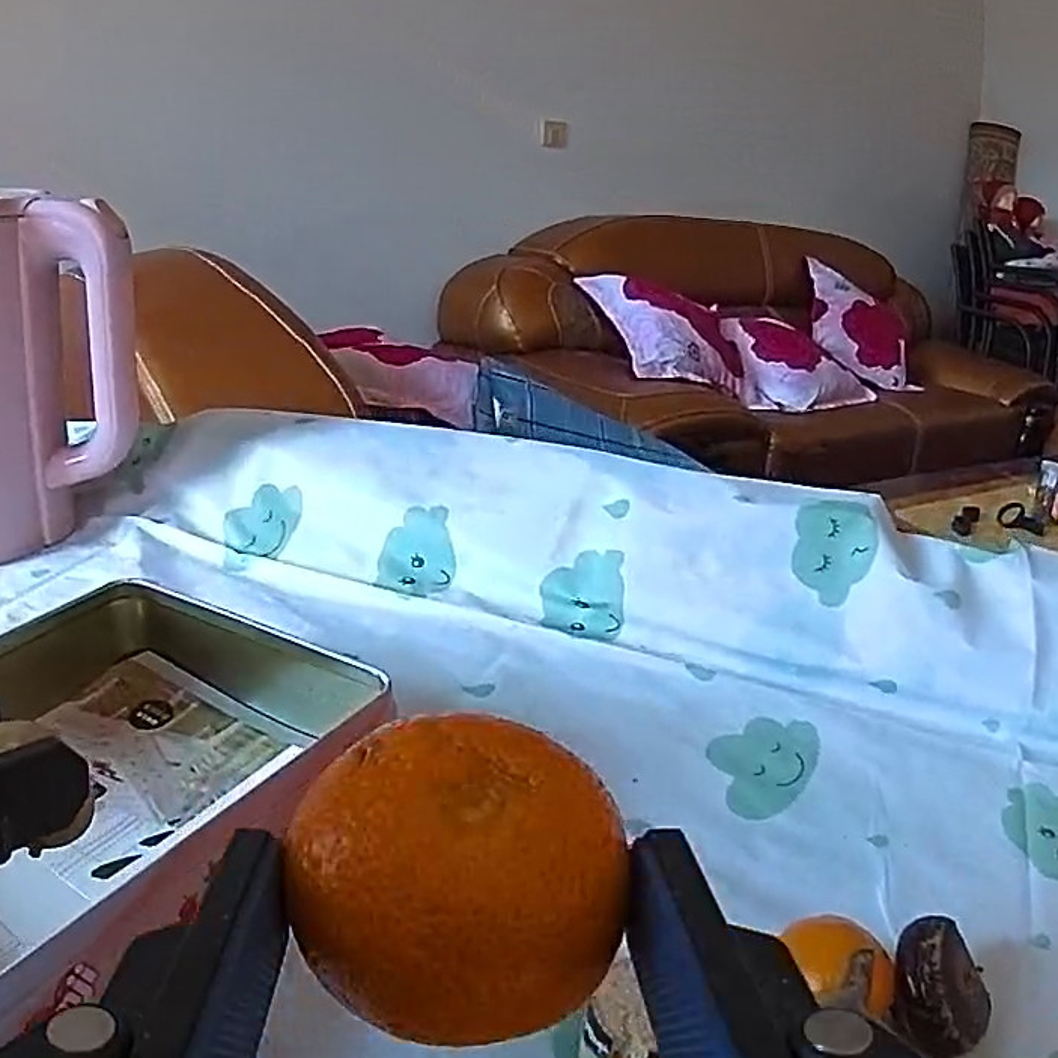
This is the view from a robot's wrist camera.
The span of the orange seen at (459,869) from edge to edge is 42 mm.
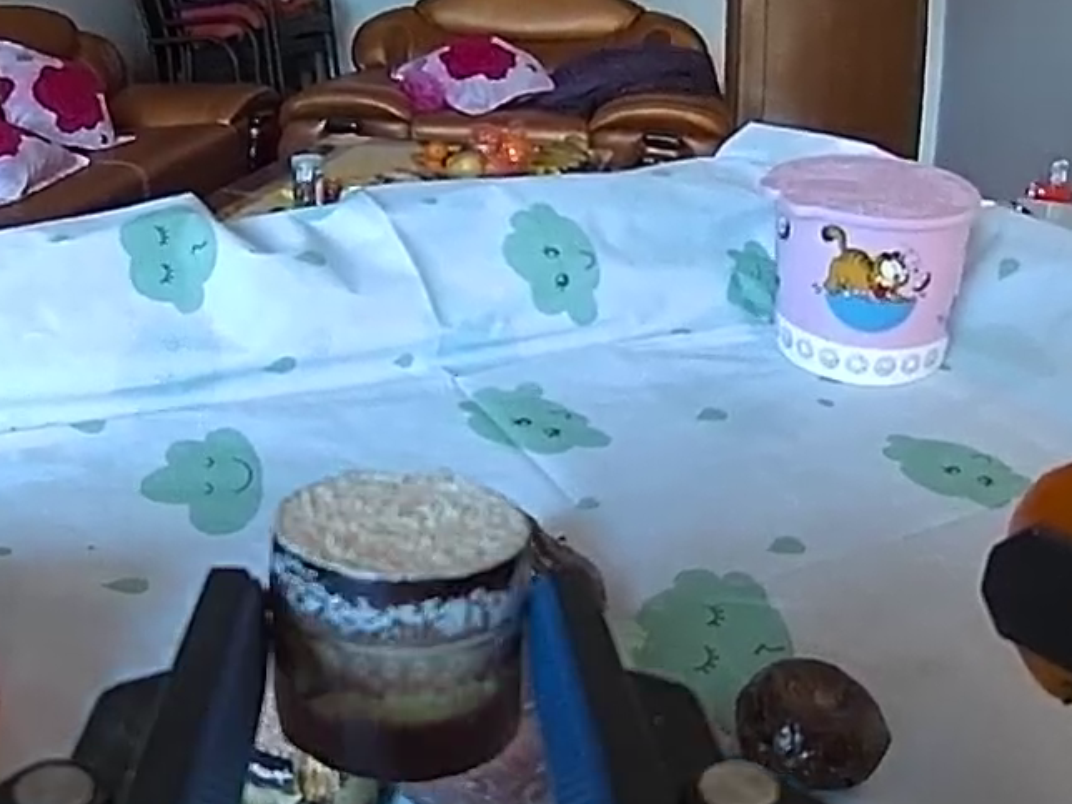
The span of the small grain-topped jar seen at (402,571) from edge to edge is 29 mm.
